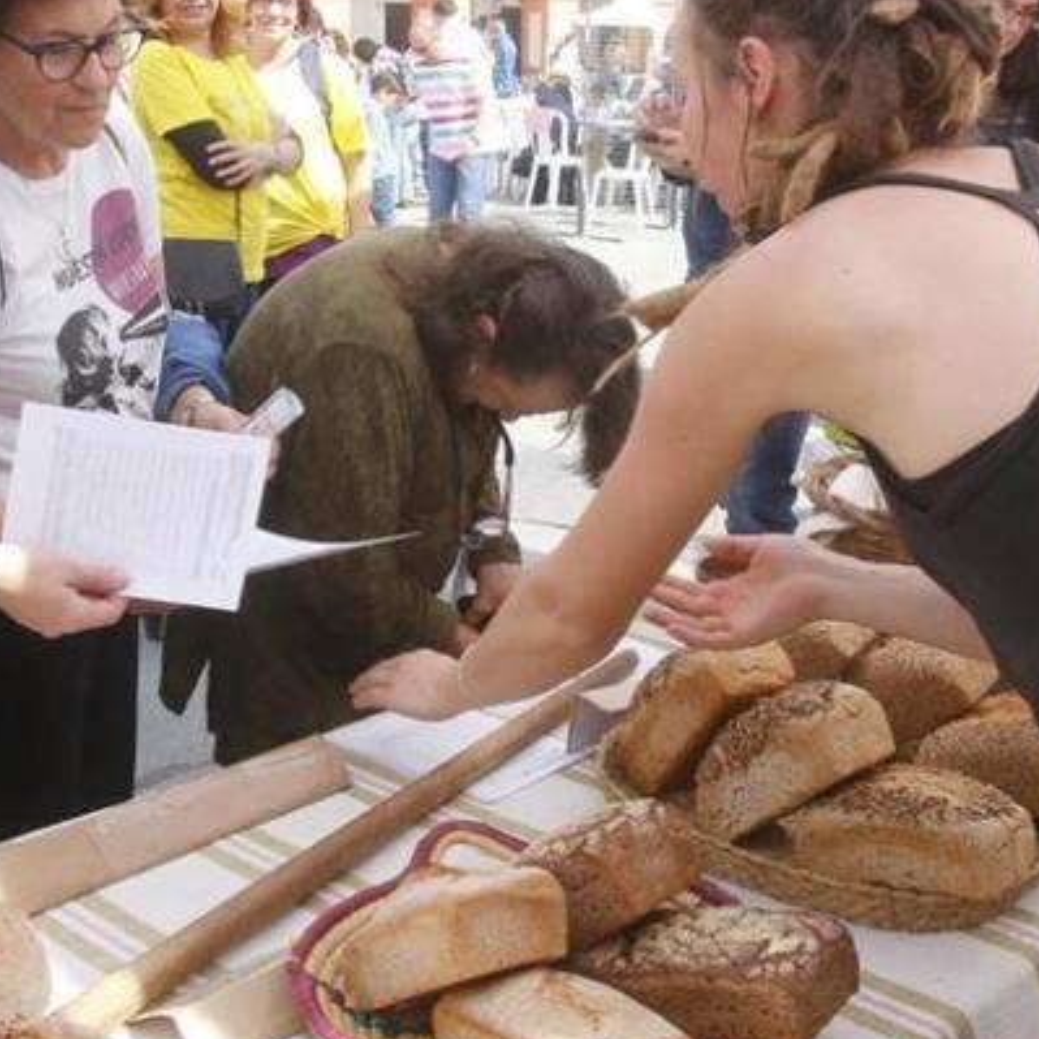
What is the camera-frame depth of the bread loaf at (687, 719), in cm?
166.3
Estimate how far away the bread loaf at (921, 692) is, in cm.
176.5
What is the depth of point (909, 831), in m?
1.48
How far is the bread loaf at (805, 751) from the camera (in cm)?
156.0
